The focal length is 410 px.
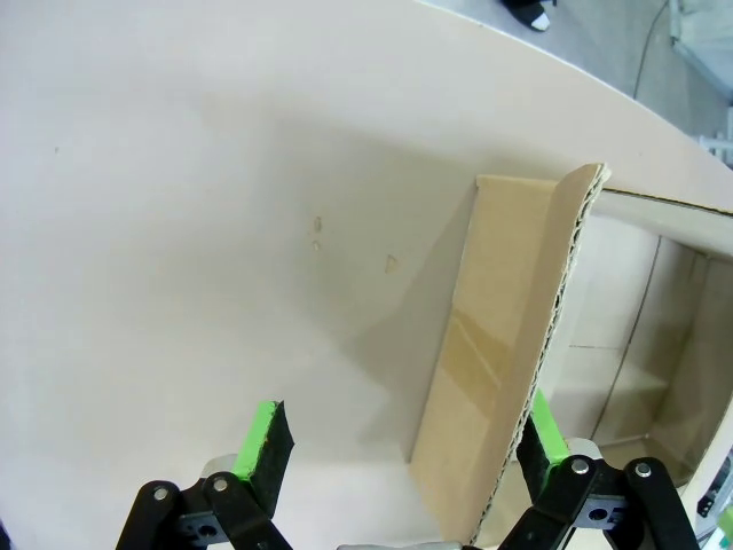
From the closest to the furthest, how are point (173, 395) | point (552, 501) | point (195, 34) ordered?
point (552, 501)
point (195, 34)
point (173, 395)

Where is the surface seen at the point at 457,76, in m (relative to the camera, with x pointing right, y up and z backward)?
(0.059, 0.157, -0.264)

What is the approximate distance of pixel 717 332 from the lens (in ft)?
1.18

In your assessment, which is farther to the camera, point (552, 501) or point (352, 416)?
point (352, 416)

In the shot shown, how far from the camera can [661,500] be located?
0.07 meters

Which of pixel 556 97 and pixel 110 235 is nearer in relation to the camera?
pixel 110 235

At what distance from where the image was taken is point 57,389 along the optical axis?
0.824ft

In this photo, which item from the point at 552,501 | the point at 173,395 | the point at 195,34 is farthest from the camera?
the point at 173,395

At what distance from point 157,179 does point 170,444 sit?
0.20 metres

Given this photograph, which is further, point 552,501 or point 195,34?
point 195,34

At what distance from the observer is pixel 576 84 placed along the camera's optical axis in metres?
0.29

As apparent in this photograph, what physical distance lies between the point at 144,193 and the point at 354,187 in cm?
14.0

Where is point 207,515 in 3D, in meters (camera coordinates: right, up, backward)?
(-0.043, -0.056, -0.090)

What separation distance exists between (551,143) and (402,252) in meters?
0.15

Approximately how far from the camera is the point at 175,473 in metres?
0.30

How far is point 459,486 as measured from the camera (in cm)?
24.4

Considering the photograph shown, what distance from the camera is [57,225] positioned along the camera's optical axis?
0.727ft

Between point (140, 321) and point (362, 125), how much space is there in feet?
0.67

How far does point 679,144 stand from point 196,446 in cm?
54.9

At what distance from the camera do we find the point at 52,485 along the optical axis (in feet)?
0.88

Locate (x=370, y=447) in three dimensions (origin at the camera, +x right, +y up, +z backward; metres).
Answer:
(-0.004, -0.130, -0.337)

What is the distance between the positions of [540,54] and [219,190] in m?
0.26

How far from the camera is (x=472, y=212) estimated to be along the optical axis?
296 mm
